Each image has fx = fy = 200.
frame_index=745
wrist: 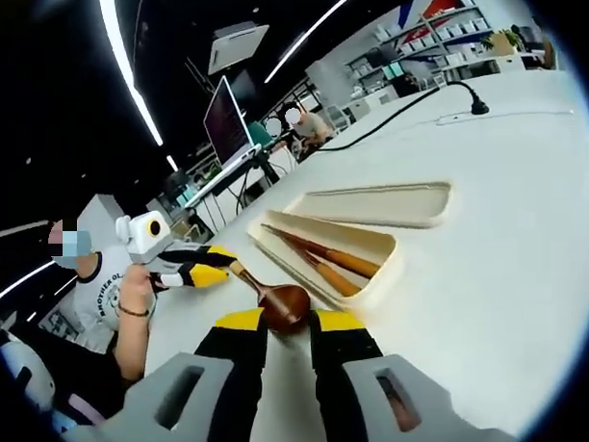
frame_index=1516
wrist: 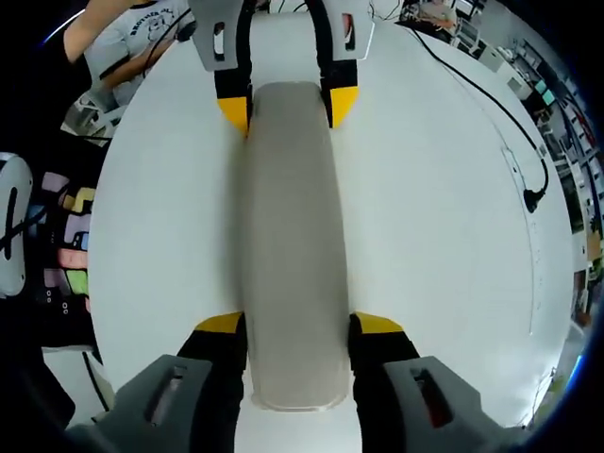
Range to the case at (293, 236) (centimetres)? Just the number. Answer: 10.2
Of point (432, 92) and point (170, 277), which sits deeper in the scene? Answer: point (432, 92)
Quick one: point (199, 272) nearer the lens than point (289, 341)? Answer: no
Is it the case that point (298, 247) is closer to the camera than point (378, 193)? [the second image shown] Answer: yes
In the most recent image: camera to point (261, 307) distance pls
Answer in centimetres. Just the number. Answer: 9.0
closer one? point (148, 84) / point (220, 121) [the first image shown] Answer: point (220, 121)
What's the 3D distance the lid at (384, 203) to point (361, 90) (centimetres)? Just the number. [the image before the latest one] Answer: 435.0
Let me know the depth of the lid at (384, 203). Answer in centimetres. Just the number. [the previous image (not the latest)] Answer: 18.7
